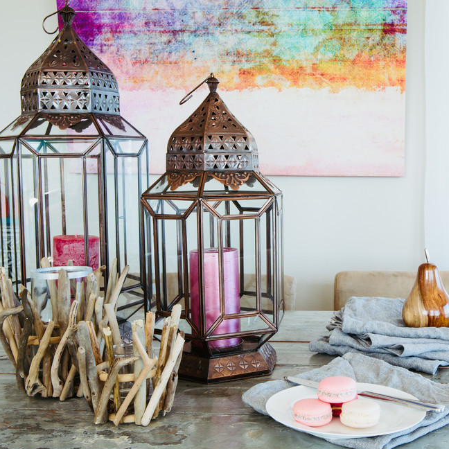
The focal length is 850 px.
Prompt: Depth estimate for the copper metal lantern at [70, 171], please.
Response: 117.4 cm

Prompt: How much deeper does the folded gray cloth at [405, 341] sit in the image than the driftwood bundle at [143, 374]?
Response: 28.0 cm

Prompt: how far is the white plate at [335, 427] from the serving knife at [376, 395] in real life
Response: 9.4 cm

